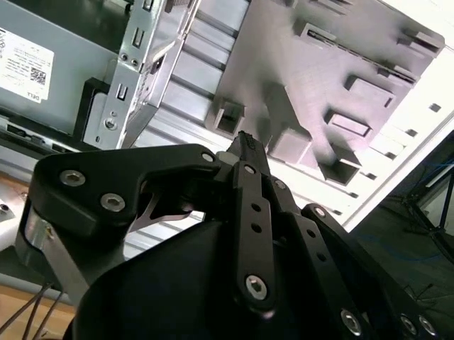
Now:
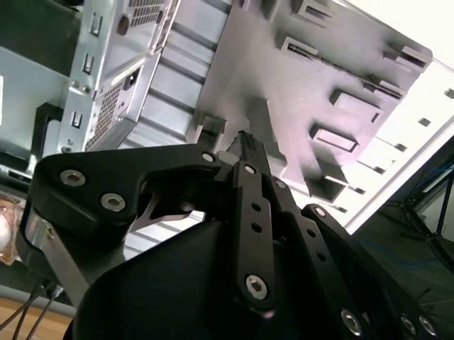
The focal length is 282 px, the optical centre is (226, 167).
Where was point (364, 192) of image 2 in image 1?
[375, 177]
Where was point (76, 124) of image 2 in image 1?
[121, 96]
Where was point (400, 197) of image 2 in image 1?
[403, 193]
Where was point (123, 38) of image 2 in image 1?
[168, 15]
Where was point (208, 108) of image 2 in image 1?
[228, 93]
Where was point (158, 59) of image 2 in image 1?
[181, 46]
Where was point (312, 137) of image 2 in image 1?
[327, 122]
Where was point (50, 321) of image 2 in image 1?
[61, 312]
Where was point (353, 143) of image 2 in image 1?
[366, 128]
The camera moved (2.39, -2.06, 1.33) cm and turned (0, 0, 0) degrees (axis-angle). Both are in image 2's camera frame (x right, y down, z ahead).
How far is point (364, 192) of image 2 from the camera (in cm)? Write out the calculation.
In image 1: (375, 177)
Lens distortion: small
Without the rotation = (375, 177) rotated by (0, 0, 0) degrees = (375, 177)
Shift in y = 177 - 192 = -15 px
Pixels from centre = 177 - 167 = 10 px
Depth = (focal length * move down - pixels from centre * move ahead) / shift = (282 * (-2.06) - 10 * 1.33) / (-15) = (-580.92 - 13.3) / (-15) = -594.22 / (-15) = 39.6 cm
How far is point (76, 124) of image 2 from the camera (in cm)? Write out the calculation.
In image 1: (121, 96)
Lens distortion: small
Without the rotation = (121, 96) rotated by (0, 0, 0) degrees = (121, 96)
Shift in x = 121 - 76 = 45 px
Pixels from centre = 121 - 226 = -105 px
Depth = (focal length * move right - pixels from centre * move ahead) / shift = (282 * 2.39 - (-105) * 1.33) / 45 = (673.98 - (-139.65)) / 45 = 813.63 / 45 = 18.1 cm
